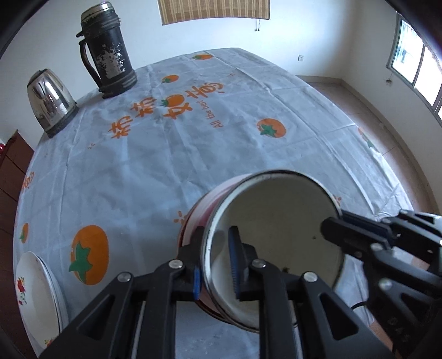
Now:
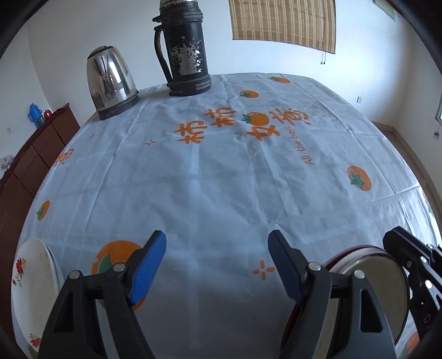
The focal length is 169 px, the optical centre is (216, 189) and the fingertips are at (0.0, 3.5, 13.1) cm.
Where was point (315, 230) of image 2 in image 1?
[222, 179]
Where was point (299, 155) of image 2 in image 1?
[209, 122]
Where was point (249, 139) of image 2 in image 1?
[165, 120]
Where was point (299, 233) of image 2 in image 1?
[208, 184]
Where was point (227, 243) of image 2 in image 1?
[152, 204]
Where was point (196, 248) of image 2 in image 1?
[133, 214]
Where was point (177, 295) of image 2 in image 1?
[126, 253]
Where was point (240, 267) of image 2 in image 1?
[163, 219]
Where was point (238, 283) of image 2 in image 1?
[165, 232]
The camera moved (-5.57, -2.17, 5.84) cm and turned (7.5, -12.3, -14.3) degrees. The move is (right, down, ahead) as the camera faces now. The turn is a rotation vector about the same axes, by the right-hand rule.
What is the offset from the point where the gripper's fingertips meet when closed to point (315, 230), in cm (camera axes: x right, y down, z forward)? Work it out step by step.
Match in image 1: (222, 179)
Lens distortion: too large to triangulate
Estimated depth ≈ 16.3 cm
Right of the camera ≈ 11.2 cm
Down from the camera ≈ 4.7 cm
Offset = (right, down, depth) − fingertips = (11.2, 4.7, 16.3) − (0.0, 3.5, 13.1) = (11.2, 1.2, 3.2) cm
Is that point where the fingertips would close? no
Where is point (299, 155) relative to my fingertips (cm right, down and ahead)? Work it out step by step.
Match in image 1: (209, 122)
Lens distortion: too large to triangulate
Estimated depth ≈ 23.7 cm
Right of the camera ≈ 13.0 cm
Down from the camera ≈ -5.2 cm
Offset = (right, down, depth) − fingertips = (13.0, -5.2, 23.7) − (0.0, 3.5, 13.1) = (13.0, -8.7, 10.6) cm
Is that point where the fingertips would close? no
